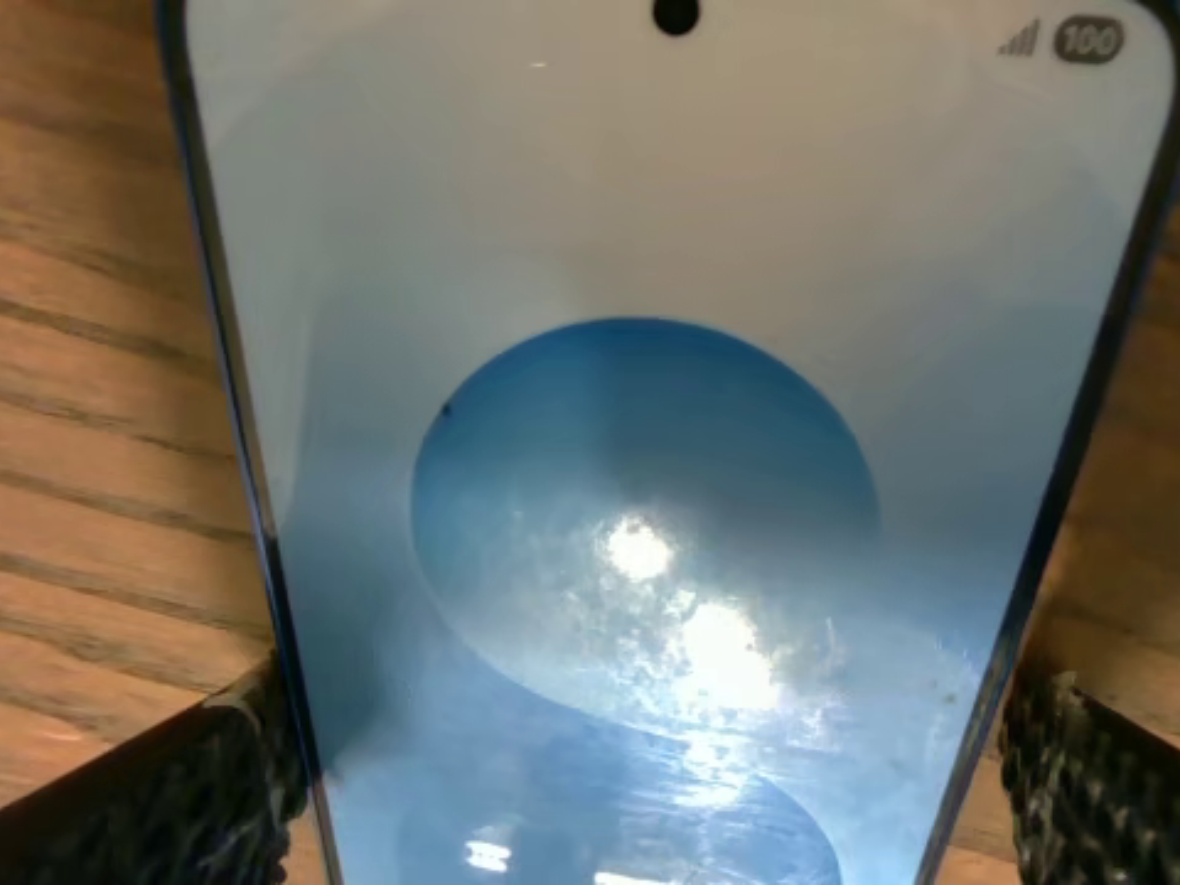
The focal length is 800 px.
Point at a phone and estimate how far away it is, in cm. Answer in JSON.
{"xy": [677, 261], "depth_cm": 6.6}
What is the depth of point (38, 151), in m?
0.069
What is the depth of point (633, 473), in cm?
7.4
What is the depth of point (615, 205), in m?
0.064
